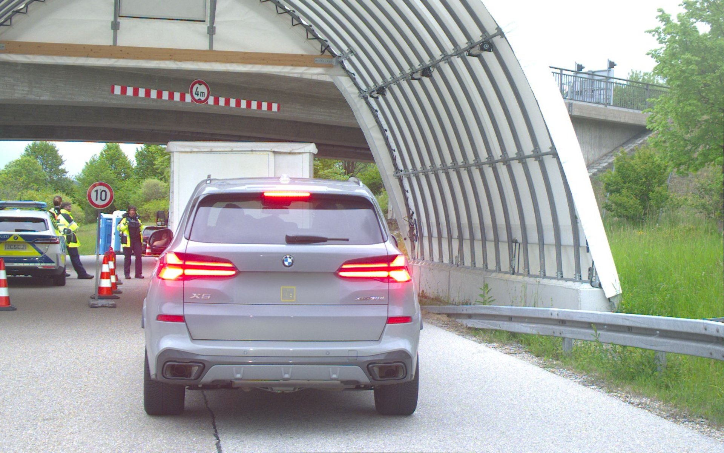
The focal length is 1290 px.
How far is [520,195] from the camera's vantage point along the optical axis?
20.4 meters

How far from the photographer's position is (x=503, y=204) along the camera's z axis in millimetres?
21184

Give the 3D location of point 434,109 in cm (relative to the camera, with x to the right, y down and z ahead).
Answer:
(135, -199, 2315)

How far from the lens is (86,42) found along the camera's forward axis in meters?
25.5

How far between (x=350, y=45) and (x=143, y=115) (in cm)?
1943

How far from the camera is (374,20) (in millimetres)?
22916

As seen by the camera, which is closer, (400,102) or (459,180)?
(459,180)

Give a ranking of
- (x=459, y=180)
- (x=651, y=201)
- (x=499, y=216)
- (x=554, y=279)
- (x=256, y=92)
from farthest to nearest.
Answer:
(x=256, y=92)
(x=651, y=201)
(x=459, y=180)
(x=499, y=216)
(x=554, y=279)

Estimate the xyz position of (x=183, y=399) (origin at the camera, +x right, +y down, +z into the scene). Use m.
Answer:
(-1.20, 1.21, 8.83)

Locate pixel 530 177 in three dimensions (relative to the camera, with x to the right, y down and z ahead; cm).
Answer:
(259, -66, 1961)

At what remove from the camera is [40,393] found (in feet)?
34.7

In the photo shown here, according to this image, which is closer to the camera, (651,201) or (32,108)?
(651,201)

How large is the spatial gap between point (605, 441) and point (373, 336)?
1731mm

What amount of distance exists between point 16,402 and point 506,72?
10.6m

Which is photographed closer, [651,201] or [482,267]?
[482,267]

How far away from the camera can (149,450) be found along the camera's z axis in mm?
8083

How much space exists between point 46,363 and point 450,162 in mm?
12276

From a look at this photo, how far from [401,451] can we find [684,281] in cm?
980

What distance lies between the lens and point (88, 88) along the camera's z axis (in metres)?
36.9

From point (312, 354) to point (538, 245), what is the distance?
38.7 feet

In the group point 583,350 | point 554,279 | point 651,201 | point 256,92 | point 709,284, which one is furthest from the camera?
point 256,92

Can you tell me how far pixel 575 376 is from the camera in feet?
41.2

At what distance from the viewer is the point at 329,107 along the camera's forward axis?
42.2 m
